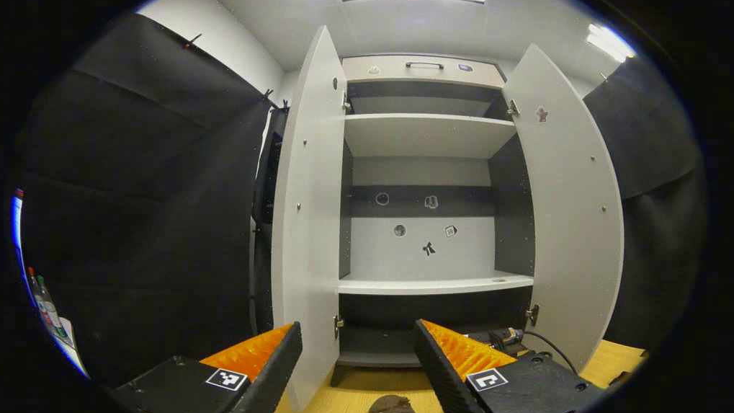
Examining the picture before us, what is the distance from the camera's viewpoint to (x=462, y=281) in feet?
1.645

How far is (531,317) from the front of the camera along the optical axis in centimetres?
35.7

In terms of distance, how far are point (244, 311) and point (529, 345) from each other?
3.859ft

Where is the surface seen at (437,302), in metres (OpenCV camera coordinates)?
(0.219, 0.328, 0.623)

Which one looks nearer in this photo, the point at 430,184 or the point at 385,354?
the point at 385,354

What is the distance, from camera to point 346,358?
39.1 centimetres

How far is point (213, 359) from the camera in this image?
7.0cm

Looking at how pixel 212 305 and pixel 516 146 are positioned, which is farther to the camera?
pixel 212 305

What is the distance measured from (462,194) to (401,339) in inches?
22.04

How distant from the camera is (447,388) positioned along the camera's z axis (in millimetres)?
67

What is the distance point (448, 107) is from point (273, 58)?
2388 mm

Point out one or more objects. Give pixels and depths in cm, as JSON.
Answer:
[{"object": "cabinet", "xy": [429, 285], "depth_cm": 45.9}]

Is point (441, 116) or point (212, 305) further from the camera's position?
point (212, 305)

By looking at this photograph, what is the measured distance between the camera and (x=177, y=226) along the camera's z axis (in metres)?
0.652

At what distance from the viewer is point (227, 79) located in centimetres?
80.9

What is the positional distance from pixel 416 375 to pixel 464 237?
520 millimetres

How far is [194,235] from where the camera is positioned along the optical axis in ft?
2.378

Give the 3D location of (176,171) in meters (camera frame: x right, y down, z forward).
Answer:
(-0.717, -0.172, 0.646)
